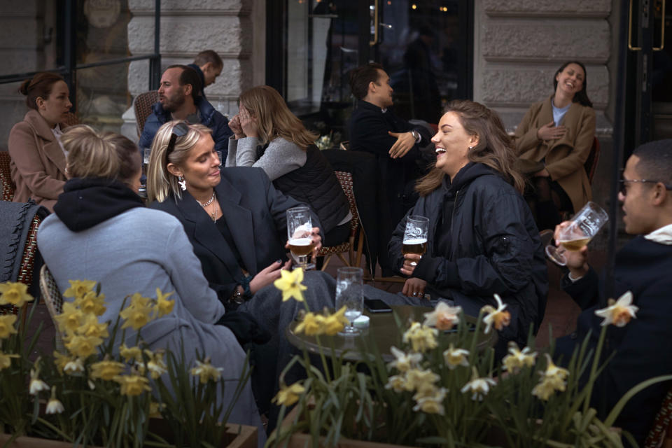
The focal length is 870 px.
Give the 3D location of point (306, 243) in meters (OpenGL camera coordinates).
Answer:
(-0.11, -0.07, -3.22)

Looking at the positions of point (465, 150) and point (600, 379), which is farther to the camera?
point (465, 150)

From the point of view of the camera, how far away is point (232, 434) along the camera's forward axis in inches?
89.9

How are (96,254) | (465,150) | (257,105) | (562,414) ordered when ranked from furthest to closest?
(257,105), (465,150), (96,254), (562,414)

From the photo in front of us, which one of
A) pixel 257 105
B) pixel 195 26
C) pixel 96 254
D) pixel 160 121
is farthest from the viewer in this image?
pixel 195 26

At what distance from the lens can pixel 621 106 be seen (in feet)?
6.79

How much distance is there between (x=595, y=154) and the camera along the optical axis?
6.57 metres

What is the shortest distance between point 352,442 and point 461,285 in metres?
1.38

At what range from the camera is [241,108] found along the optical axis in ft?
16.8

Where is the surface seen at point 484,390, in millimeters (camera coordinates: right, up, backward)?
(339, -383, -1992)

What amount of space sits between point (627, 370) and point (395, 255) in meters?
1.54

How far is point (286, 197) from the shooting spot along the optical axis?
13.2ft

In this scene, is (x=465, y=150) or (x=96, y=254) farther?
(x=465, y=150)

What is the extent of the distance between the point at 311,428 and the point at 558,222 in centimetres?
434

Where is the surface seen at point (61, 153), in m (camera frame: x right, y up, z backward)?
(-1.72, 0.44, -5.45)

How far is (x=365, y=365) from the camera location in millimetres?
2920

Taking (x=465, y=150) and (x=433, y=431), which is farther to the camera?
(x=465, y=150)

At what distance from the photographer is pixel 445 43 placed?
8.50 metres

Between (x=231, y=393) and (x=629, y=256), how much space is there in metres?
1.31

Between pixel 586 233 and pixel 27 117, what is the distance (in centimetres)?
394

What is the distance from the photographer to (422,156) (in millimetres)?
6109

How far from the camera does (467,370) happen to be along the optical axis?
6.77 ft

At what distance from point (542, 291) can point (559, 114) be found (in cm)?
339
